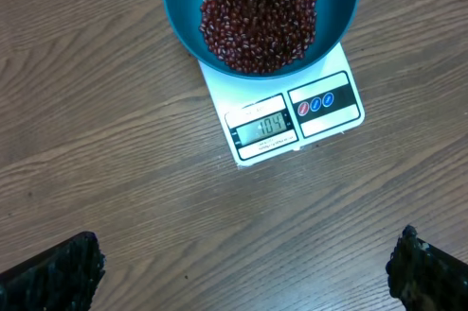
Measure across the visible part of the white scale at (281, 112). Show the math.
Physical span ≈ 15.2 cm
Opposite edges: (219, 116), (351, 72)
Span in pixels = √((351 − 219)² + (116 − 72)²) = 139 px
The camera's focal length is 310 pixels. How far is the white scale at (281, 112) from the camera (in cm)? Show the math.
Depth = focal length × physical span / span in pixels = 310 × 15.2 / 139 = 33.9 cm
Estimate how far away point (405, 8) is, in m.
0.358
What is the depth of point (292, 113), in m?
0.337
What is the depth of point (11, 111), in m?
0.362
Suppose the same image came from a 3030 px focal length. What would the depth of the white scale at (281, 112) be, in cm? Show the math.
Depth = focal length × physical span / span in pixels = 3030 × 15.2 / 139 = 331.3 cm
